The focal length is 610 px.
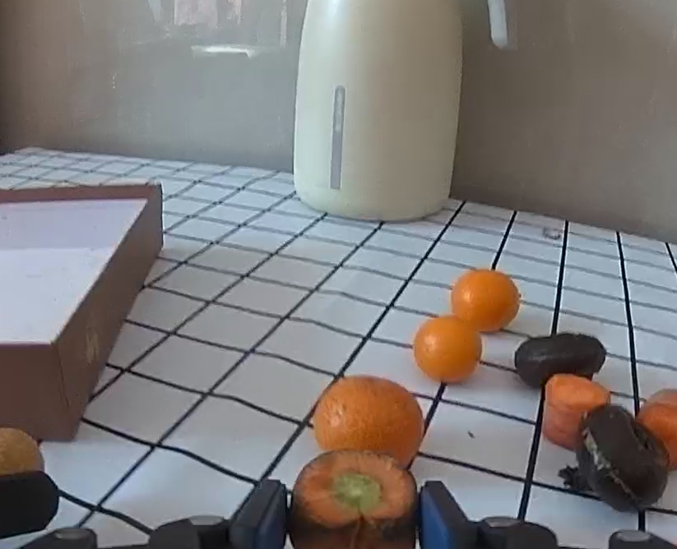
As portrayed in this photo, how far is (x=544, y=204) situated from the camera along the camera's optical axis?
554mm

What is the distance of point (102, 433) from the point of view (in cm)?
23.7

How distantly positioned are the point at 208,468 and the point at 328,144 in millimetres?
304

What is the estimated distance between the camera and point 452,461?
0.232 metres

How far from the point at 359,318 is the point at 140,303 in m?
0.129

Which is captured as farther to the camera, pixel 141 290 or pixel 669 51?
pixel 669 51

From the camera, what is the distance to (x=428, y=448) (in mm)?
240

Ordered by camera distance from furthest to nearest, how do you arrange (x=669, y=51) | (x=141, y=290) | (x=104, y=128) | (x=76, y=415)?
(x=104, y=128), (x=669, y=51), (x=141, y=290), (x=76, y=415)

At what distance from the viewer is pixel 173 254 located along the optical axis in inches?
16.45

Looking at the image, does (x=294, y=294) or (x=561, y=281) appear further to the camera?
(x=561, y=281)

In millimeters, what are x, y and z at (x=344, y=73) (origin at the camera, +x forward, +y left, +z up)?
(446, -4, 152)

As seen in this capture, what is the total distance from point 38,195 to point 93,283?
0.598 feet

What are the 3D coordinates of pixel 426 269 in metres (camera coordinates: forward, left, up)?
(0.410, -0.059, 0.004)

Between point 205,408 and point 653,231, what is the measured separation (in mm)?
451

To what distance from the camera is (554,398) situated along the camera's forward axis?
24.0cm

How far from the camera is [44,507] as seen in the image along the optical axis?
159 millimetres

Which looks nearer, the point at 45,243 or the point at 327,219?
the point at 45,243

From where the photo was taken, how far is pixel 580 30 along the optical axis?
0.490 meters

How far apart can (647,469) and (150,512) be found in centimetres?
17.9

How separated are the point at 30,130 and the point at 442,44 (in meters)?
0.595

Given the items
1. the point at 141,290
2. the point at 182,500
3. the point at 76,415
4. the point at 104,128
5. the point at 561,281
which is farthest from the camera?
the point at 104,128

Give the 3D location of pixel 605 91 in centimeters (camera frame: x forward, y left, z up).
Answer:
(49.9, -23.6, 17.0)

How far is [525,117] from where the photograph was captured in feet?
1.758
